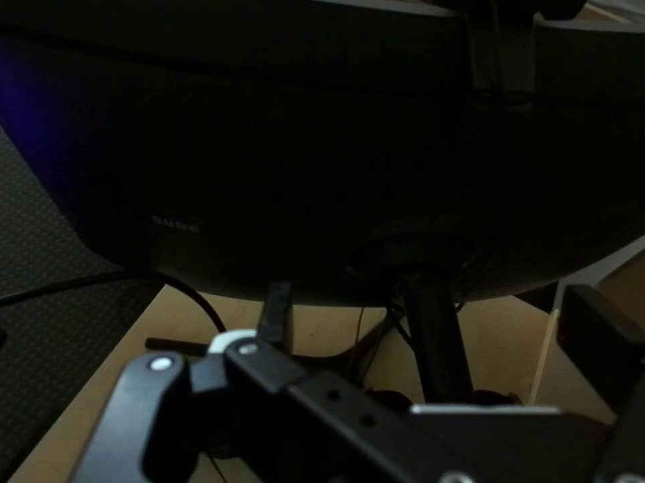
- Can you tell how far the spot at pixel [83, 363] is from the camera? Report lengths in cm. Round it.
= 142
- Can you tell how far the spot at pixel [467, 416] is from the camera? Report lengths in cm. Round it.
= 9
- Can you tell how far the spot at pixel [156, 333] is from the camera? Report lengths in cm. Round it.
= 72
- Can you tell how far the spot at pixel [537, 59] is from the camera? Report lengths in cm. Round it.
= 32
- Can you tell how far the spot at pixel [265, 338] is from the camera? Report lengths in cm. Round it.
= 12
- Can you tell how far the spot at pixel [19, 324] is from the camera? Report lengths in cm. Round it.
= 146
